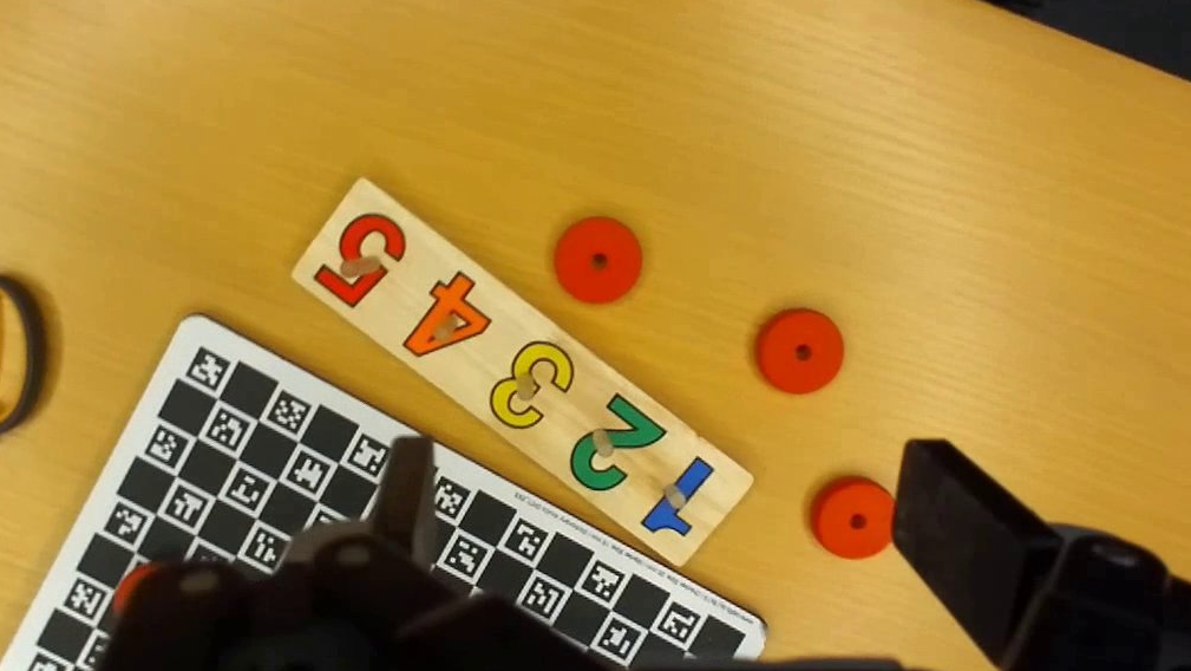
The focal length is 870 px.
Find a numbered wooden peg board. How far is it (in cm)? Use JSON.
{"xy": [388, 274], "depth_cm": 37.4}
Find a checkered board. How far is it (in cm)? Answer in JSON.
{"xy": [247, 460], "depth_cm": 38.3}
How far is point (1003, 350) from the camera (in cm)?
38.0
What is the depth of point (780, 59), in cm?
36.6
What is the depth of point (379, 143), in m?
0.37
